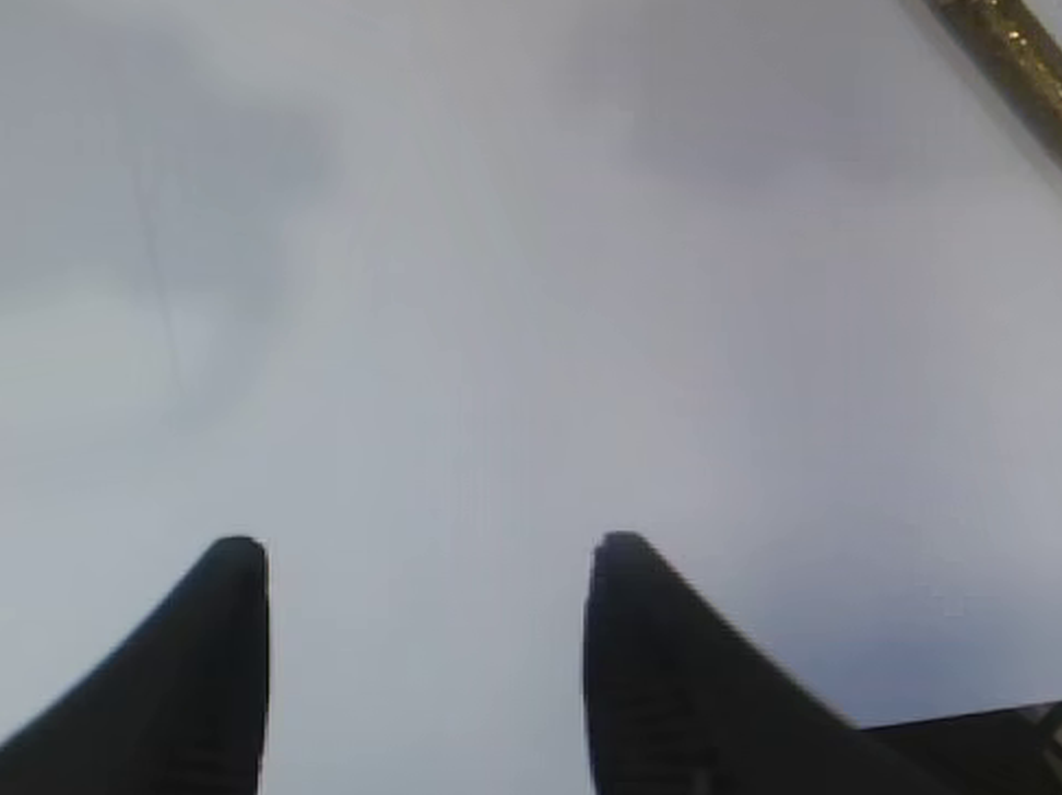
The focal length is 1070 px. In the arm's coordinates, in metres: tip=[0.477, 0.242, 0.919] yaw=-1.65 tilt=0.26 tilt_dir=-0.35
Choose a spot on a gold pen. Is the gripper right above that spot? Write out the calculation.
Gold pen: at (999, 27)
Spot straight below the gripper: (377, 390)
Offset right in the picture ≈ 0.141 m
Offset up in the picture ≈ 0.086 m
Picture right, in the arm's axes = (cos(yaw), sin(yaw)) = (cos(-1.65), sin(-1.65)) = (-0.079, -0.997)
Picture up, in the arm's axes = (-sin(yaw), cos(yaw)) = (0.997, -0.079)
Move = offset right * picture right + offset up * picture up = 0.141 * (-0.079, -0.997) + 0.086 * (0.997, -0.079) = (0.075, -0.147) m
New position = tip + move = (0.477, 0.242) + (0.075, -0.147) = (0.552, 0.095) m
Length of the move = sqrt(0.075^2 + (-0.147)^2) = 0.165 m
Lined up (within 0.02 m)? 0.165 >= 0.02, so no
